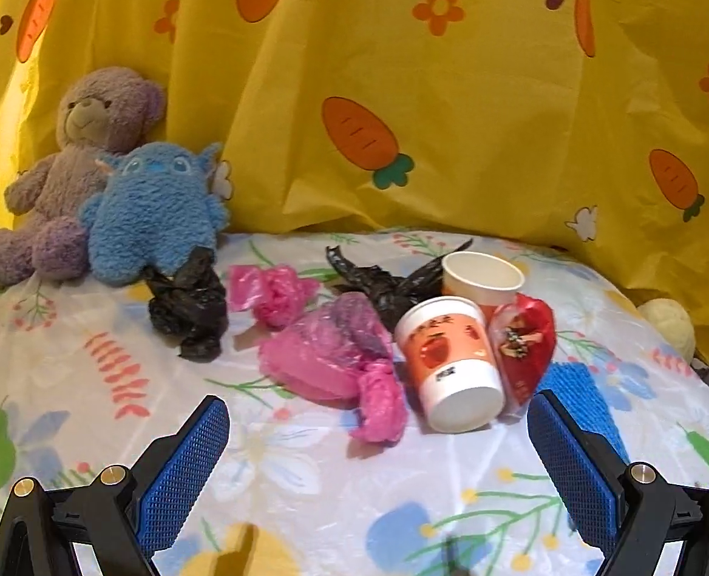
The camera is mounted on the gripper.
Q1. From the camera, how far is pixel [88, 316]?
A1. 12 inches

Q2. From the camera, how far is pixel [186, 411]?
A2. 9 inches

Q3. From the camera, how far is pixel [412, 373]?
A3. 10 inches

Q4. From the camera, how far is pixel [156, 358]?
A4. 11 inches

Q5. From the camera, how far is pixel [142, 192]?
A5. 15 inches

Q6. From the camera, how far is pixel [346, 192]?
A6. 21 inches

